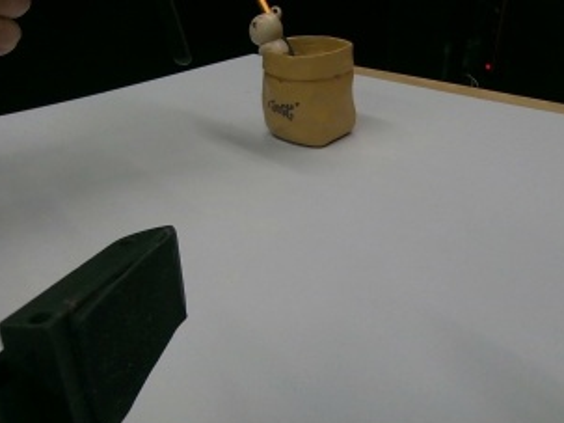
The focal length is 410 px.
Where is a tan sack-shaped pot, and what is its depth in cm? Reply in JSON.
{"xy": [308, 79], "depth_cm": 31.8}
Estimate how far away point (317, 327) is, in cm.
18.7
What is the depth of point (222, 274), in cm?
22.0
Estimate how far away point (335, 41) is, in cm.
35.3
